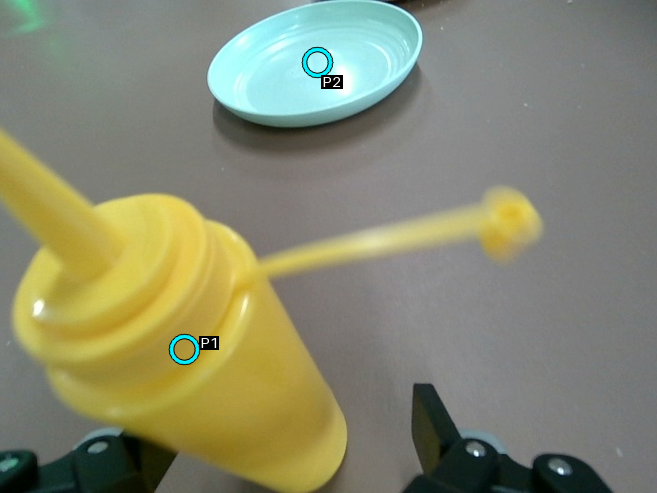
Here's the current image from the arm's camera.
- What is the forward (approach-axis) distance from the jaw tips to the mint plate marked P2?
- 247 mm.
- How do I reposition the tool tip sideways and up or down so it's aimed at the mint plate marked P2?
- 0 mm right, then 213 mm up.
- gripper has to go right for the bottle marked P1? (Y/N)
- N.
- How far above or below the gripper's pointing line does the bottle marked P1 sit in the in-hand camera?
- 53 mm up.
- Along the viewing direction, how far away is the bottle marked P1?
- 67 mm.
